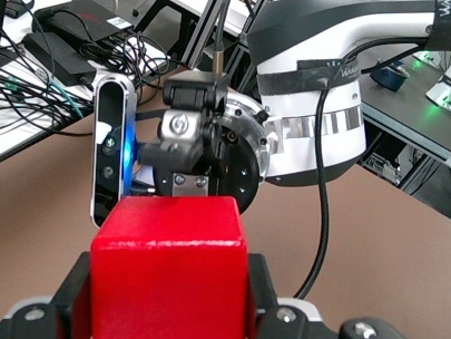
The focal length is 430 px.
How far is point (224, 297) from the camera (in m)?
0.134
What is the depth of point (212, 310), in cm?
13.4
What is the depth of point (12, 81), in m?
0.887
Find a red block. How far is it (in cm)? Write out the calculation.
Position in the image: (168, 255)
Endpoints: (91, 286), (246, 286)
Size in the image = 246 − 91 = 155 px
Real size ≈ 4.8 cm
Depth = focal length × real size / size in the image = 430 × 4.8 / 155 = 13.3 cm
